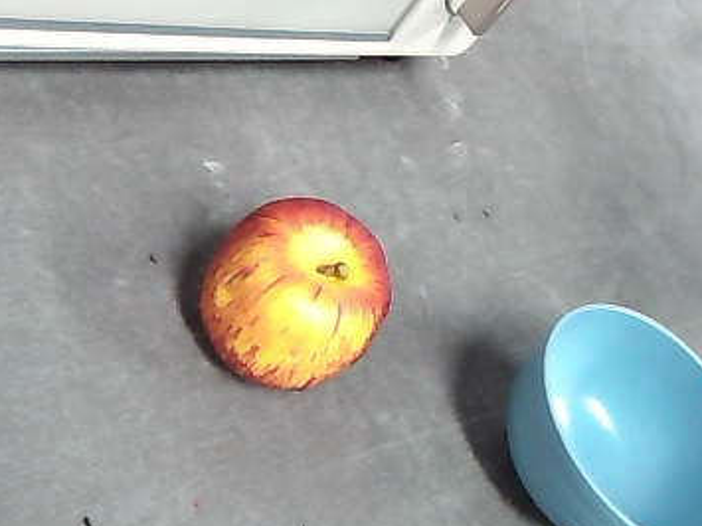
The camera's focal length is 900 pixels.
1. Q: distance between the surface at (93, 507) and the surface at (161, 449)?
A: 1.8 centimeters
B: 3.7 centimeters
B
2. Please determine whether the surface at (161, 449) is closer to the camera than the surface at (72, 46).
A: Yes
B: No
A
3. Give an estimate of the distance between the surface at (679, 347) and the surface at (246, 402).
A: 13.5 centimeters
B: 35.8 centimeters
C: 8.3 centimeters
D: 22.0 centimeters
D
